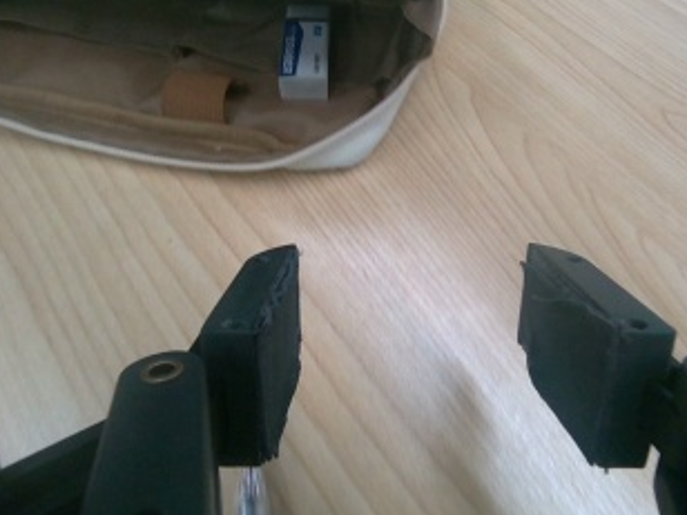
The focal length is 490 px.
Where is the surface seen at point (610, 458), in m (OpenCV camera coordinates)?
(0.042, 0.032, 0.074)

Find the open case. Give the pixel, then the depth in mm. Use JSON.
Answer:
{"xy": [177, 88], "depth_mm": 182}

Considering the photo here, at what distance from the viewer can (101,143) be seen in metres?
0.185

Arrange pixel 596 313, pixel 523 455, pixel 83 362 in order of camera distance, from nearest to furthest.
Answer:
pixel 596 313 < pixel 523 455 < pixel 83 362

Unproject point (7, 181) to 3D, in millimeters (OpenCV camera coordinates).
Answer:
(-127, -29, 189)

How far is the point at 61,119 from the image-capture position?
190 millimetres

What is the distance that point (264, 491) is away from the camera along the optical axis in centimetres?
13.3

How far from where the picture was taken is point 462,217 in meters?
0.166

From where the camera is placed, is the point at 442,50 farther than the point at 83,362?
Yes

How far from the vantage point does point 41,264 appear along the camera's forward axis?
6.74 inches

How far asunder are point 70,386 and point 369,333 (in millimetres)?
93

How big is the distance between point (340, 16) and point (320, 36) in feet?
0.075

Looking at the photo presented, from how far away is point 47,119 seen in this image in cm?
19.1

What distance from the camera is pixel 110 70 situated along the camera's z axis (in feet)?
0.657

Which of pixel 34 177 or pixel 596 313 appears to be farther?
pixel 34 177

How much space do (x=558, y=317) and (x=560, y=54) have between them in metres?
0.157

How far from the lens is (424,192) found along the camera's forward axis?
0.563ft

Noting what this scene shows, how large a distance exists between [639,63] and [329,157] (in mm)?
136
